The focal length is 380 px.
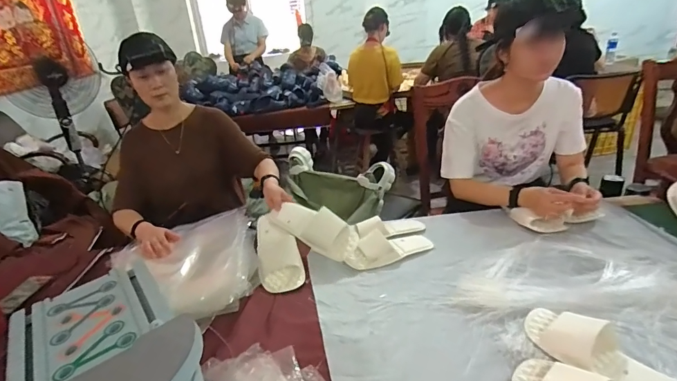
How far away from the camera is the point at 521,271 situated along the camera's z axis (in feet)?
2.701

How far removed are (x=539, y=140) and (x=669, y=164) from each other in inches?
11.73

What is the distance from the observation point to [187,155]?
1.263 metres

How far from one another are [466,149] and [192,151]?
874 millimetres

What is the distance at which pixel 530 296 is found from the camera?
2.553 feet

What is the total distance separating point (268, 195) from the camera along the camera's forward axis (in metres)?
1.079

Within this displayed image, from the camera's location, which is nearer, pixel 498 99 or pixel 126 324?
pixel 126 324

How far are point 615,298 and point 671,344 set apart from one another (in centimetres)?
11.5

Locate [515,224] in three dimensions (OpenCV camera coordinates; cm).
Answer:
(46.5, 9.2, 105.7)

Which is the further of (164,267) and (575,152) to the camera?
(575,152)

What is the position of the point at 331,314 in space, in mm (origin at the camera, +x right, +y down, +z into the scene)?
(-17, 266, 809)

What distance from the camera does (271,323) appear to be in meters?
0.791

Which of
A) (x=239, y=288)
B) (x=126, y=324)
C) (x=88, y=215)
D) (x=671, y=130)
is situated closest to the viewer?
(x=126, y=324)

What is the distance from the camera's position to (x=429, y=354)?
27.59 inches

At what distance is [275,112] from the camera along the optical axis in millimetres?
2729

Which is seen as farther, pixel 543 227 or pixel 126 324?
pixel 543 227

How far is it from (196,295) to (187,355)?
0.832 ft

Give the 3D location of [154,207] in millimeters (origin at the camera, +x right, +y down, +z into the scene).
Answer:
(-615, 56, 1233)

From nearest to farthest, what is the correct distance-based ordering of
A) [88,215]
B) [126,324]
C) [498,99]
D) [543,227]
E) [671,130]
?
1. [126,324]
2. [543,227]
3. [498,99]
4. [671,130]
5. [88,215]

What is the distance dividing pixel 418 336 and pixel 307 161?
1.012 meters

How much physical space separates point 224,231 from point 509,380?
2.352 feet

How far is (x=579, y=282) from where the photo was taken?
790 mm

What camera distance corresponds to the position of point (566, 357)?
64.5 cm
